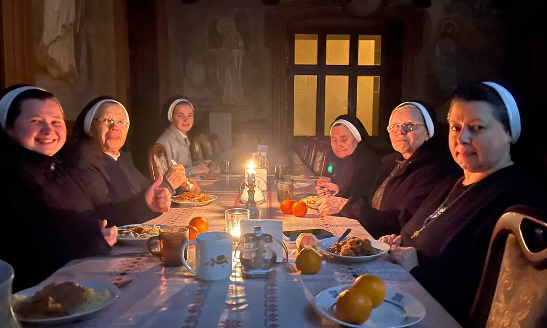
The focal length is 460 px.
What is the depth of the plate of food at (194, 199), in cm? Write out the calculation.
Edges: (172, 200), (215, 200)
Actual size: about 26.6 cm
Apparent size = 215 - 172 = 43 px
Distance = focal length * actual size / apparent size = 460 * 26.6 / 43 = 284.6 cm
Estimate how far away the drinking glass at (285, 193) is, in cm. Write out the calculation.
Edges: (280, 182), (280, 202)
Actual size: about 12.8 cm
Apparent size = 202 - 182 = 20 px
Distance = focal length * actual size / apparent size = 460 * 12.8 / 20 = 294.4 cm
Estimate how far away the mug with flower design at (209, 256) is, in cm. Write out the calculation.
Edges: (180, 256), (232, 256)
Actual size: about 16.4 cm
Apparent size = 232 - 180 = 52 px
Distance = focal length * actual size / apparent size = 460 * 16.4 / 52 = 145.1 cm
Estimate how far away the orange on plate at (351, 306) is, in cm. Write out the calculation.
Edges: (335, 306), (372, 306)
Actual size: about 9.2 cm
Apparent size = 372 - 335 = 37 px
Distance = focal length * actual size / apparent size = 460 * 9.2 / 37 = 114.4 cm
